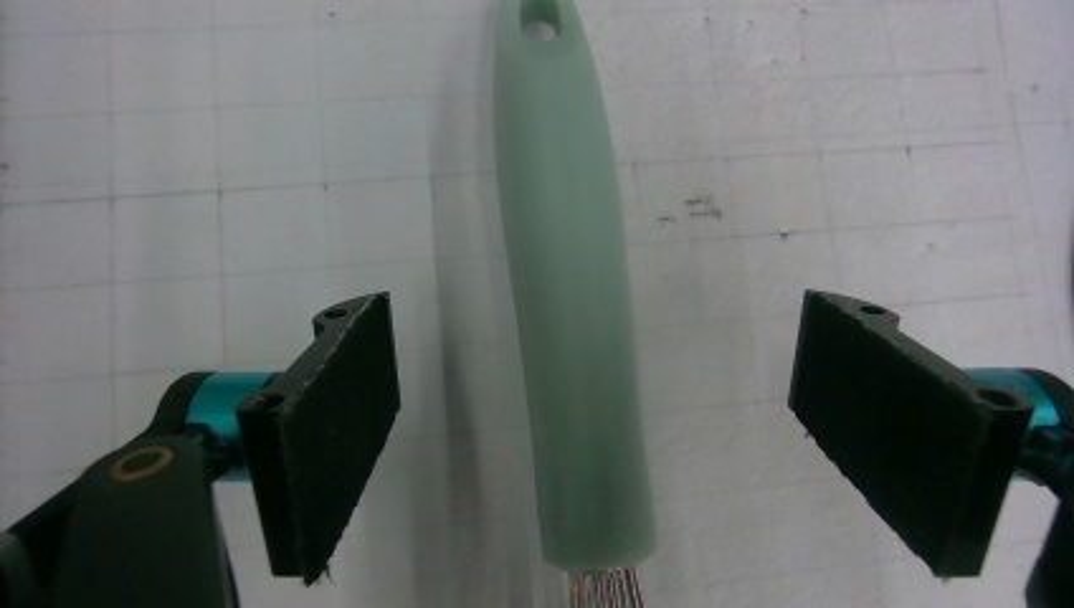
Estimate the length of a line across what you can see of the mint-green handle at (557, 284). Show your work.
True size ≈ 2.2 cm
Edge pixels: (516, 289), (627, 276)
Apparent size = sqrt((627 - 516)^2 + (289 - 276)^2) = 112 px
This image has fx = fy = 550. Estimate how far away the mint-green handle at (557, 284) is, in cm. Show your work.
Depth = focal length * true size / apparent size = 550 * 2.2 / 112 = 10.8 cm
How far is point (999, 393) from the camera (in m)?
0.06
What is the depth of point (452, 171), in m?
0.13
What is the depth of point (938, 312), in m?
0.13
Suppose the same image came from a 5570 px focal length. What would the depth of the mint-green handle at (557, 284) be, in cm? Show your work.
Depth = focal length * true size / apparent size = 5570 * 2.2 / 112 = 109.4 cm
